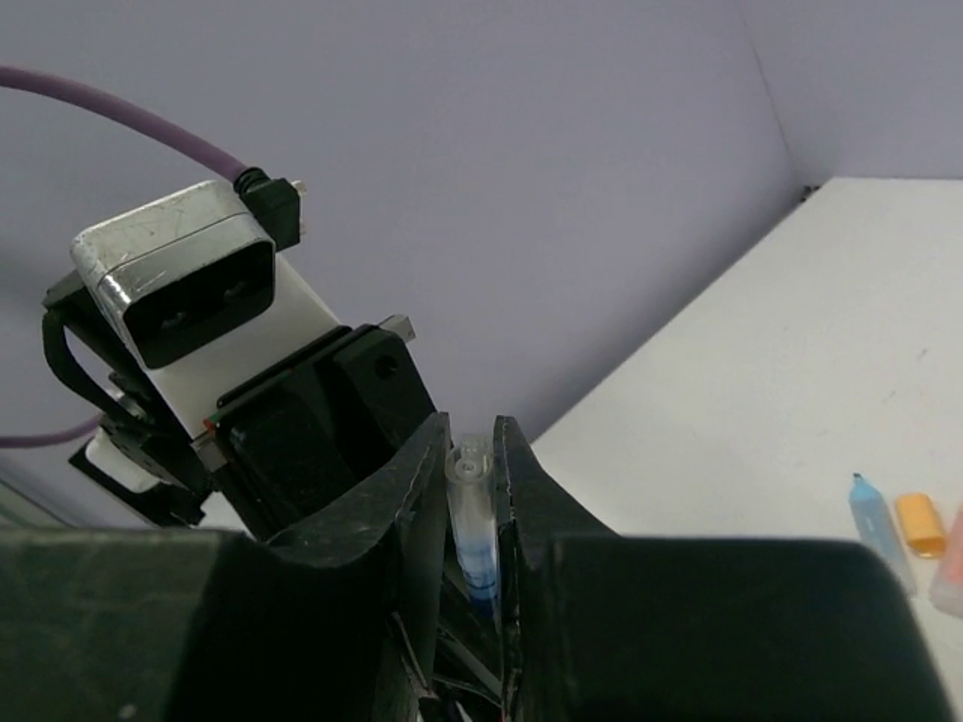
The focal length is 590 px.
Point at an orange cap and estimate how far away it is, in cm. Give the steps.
Location: (924, 533)
Endpoints: (911, 494), (932, 556)
Size in pixels = √((932 − 911)² + (556 − 494)²) = 65 px
Actual size ≈ 4.3 cm
Distance = focal length × actual size ÷ size in pixels = 590 × 4.3 ÷ 65 = 39.0 cm
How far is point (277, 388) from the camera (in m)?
0.166
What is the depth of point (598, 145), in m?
0.737
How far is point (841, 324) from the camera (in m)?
0.601
